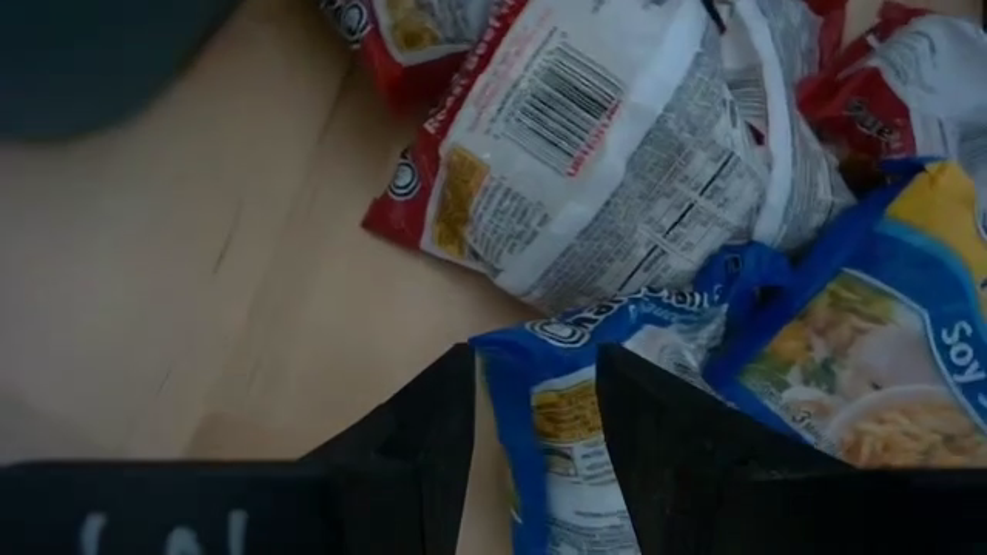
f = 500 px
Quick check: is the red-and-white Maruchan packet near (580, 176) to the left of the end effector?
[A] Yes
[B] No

[B] No

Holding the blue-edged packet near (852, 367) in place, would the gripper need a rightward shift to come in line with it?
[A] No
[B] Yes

[B] Yes

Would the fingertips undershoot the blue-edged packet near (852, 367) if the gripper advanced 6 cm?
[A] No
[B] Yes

[A] No

